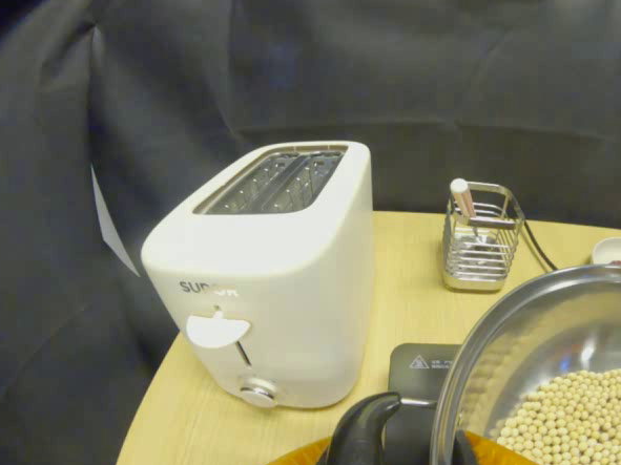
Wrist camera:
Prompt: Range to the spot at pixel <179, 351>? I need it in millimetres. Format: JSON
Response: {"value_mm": 330}

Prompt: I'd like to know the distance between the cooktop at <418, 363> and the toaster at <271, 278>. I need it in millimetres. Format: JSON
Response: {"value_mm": 140}

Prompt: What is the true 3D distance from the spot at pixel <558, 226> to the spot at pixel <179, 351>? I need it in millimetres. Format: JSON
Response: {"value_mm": 599}

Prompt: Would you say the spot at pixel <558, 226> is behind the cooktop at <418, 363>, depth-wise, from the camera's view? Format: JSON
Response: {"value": true}

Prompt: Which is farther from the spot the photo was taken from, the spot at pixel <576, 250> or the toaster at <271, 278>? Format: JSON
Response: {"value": "spot at pixel <576, 250>"}

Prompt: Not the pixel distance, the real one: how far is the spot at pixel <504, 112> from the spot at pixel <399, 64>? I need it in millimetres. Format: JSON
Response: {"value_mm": 179}

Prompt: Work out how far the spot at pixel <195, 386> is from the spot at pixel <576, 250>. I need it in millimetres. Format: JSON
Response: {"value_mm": 545}

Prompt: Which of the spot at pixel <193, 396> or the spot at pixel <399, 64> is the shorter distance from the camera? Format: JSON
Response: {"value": "spot at pixel <193, 396>"}

